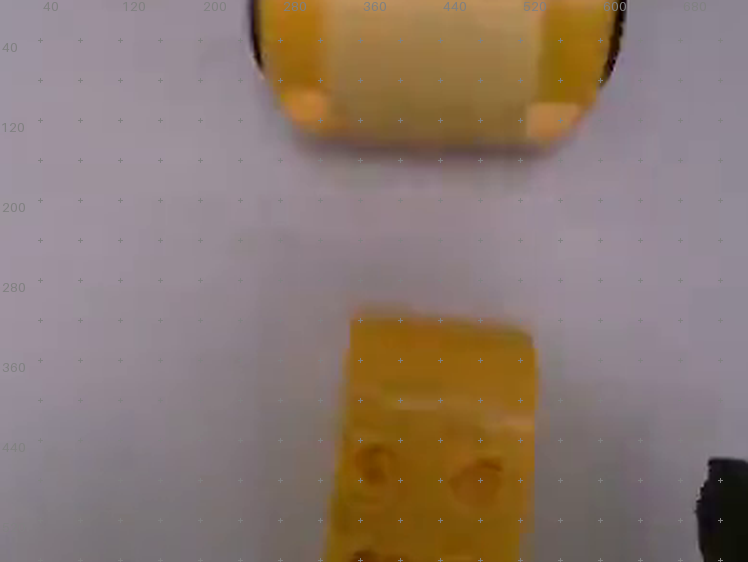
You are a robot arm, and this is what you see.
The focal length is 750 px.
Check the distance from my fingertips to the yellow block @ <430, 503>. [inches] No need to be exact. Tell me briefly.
My estimate: 1 inch.
